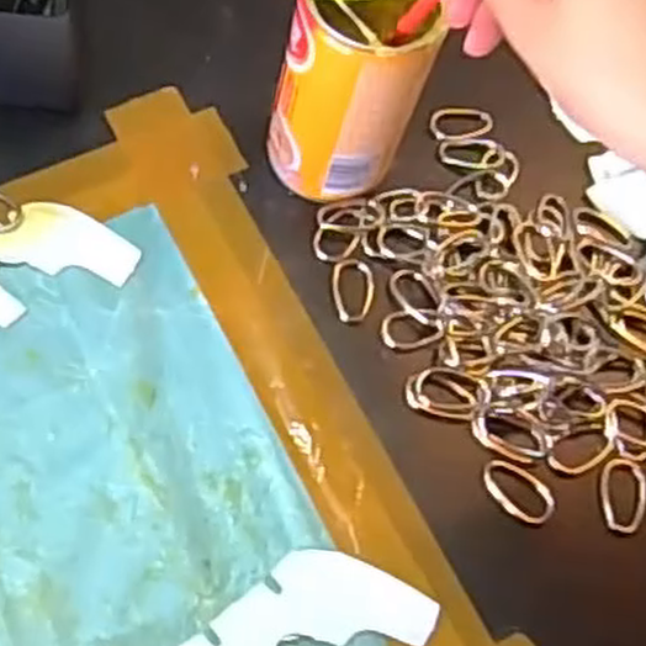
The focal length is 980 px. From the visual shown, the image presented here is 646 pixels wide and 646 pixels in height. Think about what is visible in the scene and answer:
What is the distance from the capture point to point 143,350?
44.8cm

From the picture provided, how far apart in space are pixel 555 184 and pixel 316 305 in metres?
0.147

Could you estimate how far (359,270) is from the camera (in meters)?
0.485

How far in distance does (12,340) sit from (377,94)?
0.652 ft

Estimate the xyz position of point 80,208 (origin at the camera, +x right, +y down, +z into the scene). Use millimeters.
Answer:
(-119, -56, 470)

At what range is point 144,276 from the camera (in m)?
0.462

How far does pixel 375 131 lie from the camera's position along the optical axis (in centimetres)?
45.5

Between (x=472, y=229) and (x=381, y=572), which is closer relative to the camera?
(x=381, y=572)

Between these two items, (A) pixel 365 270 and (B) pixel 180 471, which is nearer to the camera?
(B) pixel 180 471

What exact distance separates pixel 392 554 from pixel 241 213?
17.9 centimetres

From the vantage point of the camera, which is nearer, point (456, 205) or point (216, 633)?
point (216, 633)

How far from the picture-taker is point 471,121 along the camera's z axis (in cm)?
53.6

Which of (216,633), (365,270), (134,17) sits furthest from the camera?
(134,17)

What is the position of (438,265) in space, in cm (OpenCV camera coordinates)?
(5.5, -2.8, 49.1)

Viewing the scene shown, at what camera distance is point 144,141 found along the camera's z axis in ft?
1.626

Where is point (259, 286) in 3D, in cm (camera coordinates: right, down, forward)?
(-3.1, -1.8, 47.5)

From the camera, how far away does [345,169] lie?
476 millimetres

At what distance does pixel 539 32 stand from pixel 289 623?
0.248 m

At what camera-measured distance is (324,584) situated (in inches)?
16.50

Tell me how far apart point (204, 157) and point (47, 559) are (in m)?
0.215

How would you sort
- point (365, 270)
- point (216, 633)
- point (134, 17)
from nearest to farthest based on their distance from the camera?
point (216, 633)
point (365, 270)
point (134, 17)

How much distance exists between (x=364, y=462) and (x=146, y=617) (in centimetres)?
11.7

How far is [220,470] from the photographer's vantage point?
43.3cm
